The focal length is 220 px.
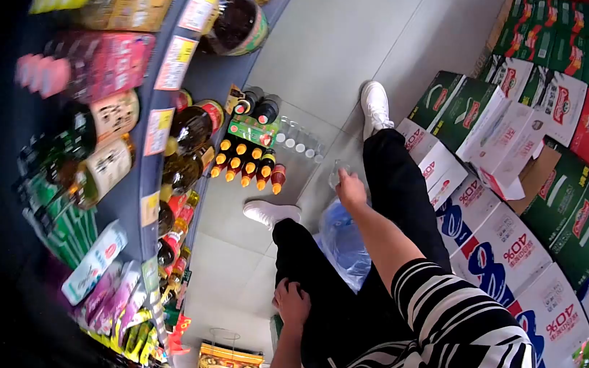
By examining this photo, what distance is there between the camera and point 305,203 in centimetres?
102.9

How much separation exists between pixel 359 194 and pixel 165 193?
48.1cm

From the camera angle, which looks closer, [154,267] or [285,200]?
[154,267]

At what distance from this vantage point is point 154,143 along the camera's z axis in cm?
27.4

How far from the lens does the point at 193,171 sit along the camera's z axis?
0.560 meters

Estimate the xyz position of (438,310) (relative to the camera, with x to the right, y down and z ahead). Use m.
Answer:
(0.148, 0.133, 0.167)

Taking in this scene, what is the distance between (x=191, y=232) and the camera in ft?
3.078

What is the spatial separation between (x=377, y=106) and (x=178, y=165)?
66.3 centimetres

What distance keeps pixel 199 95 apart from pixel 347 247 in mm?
740

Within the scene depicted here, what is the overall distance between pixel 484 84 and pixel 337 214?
91.7 centimetres

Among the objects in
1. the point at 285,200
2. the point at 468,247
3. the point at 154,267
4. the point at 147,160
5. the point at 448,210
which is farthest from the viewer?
the point at 285,200

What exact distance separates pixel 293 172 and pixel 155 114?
720 mm

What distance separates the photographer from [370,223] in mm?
411

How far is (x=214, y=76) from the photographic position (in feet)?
2.160

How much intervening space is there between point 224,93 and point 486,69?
112.6cm

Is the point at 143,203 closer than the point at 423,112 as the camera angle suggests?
Yes

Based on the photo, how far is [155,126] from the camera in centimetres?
25.8

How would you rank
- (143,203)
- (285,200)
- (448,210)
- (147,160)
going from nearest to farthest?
(147,160) < (143,203) < (448,210) < (285,200)

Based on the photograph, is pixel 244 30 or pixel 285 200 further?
pixel 285 200

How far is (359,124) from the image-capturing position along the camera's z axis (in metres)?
0.838

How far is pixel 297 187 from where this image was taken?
3.223 feet

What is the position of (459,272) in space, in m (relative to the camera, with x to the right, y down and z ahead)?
(0.514, 0.280, 0.515)

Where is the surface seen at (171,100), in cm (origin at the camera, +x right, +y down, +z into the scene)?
(-17.2, -11.5, 26.0)
